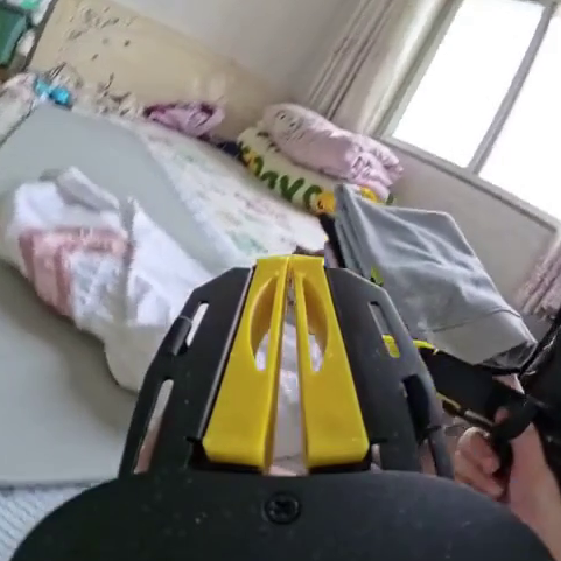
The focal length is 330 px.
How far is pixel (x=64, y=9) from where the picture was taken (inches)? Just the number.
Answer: 49.1
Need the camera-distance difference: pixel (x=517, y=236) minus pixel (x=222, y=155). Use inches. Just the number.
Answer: -15.2
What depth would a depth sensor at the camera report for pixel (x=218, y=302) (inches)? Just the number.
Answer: 3.9
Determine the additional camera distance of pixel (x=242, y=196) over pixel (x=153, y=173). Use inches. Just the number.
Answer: 10.8
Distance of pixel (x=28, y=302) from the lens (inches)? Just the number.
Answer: 11.4
